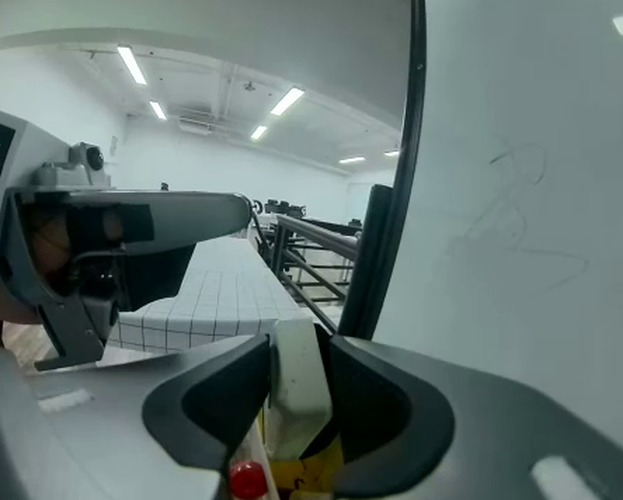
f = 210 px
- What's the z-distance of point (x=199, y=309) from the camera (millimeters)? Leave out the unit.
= 616
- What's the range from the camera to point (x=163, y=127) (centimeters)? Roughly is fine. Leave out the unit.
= 431
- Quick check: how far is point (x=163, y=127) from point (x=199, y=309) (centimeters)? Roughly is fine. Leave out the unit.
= 610
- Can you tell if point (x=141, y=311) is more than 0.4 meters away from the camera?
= yes
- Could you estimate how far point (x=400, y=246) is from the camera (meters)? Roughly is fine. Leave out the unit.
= 0.17
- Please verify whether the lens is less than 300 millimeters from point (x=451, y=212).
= yes
